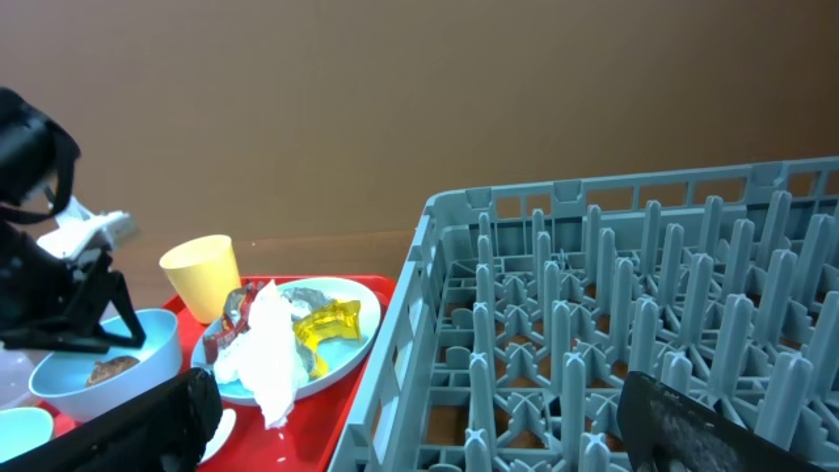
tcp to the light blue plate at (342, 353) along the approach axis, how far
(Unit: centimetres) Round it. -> 23
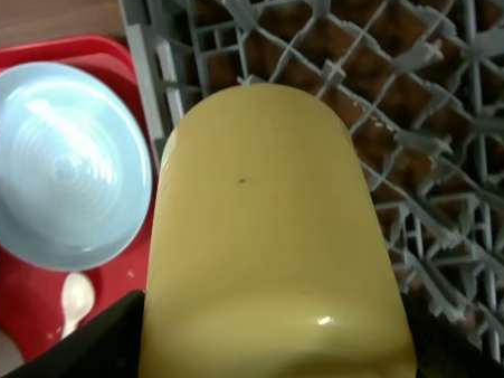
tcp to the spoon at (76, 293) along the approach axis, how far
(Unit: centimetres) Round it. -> 19
